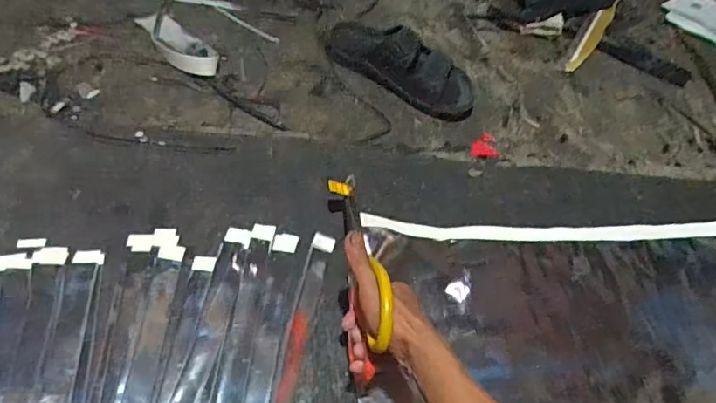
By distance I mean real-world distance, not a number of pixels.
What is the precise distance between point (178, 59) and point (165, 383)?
51.6cm

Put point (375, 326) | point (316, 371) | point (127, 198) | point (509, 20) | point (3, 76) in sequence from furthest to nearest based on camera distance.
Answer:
point (509, 20), point (3, 76), point (127, 198), point (316, 371), point (375, 326)

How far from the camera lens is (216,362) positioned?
54.5 centimetres

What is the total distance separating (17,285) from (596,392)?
644 mm

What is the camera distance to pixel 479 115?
2.740 feet

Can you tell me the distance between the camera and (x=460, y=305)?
605 mm

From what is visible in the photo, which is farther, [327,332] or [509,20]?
[509,20]

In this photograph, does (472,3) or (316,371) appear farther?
(472,3)

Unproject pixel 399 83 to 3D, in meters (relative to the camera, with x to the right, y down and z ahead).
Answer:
(0.068, -0.194, 0.839)

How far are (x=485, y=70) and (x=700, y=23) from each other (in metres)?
0.489

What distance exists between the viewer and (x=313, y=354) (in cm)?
56.1

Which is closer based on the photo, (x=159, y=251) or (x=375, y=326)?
(x=375, y=326)

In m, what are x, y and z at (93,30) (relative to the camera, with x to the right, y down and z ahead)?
(-0.437, -0.282, 0.846)

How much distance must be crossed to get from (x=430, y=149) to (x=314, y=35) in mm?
306

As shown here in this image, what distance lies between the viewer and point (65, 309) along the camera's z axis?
1.819 ft

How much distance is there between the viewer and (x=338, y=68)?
33.51 inches

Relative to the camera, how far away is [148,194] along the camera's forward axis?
0.649 meters

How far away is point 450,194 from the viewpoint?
2.271 ft

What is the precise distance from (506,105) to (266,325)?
0.543 metres

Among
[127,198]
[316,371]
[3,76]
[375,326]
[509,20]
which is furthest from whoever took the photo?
[509,20]

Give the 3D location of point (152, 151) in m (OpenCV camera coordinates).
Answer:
(-0.277, -0.068, 0.689)

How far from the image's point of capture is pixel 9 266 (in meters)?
0.566

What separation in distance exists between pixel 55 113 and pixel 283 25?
0.395 m
